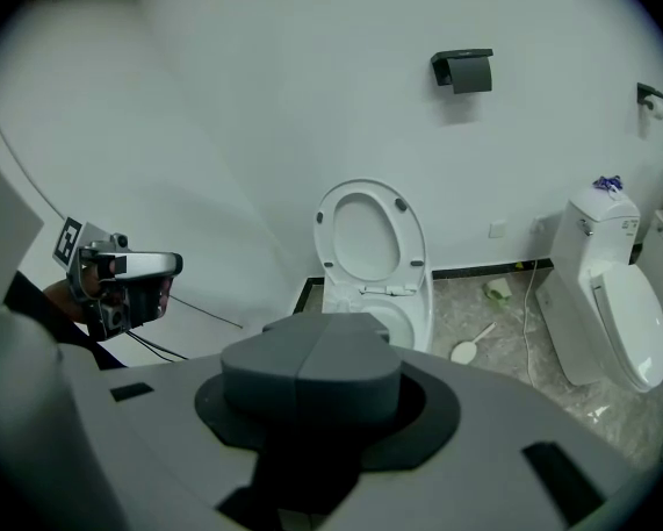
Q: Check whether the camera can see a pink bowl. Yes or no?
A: no
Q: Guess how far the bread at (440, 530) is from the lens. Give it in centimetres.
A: I don't see the bread anywhere in the frame.
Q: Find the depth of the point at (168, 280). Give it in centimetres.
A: From the lens, the point at (168, 280) is about 18.1 cm away.
